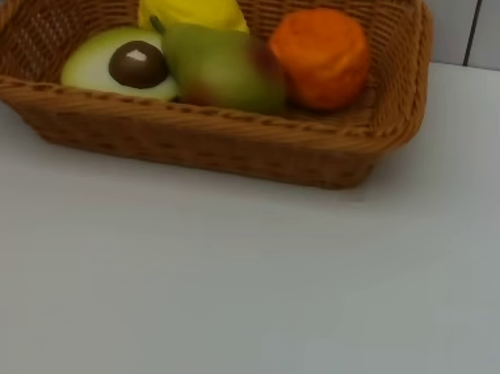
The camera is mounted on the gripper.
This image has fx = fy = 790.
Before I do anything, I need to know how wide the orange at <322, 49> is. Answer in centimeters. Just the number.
6.2

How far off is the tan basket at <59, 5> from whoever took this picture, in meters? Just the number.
0.598

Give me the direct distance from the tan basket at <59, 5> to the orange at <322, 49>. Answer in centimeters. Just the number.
20.9

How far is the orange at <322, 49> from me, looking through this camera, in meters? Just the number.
0.548

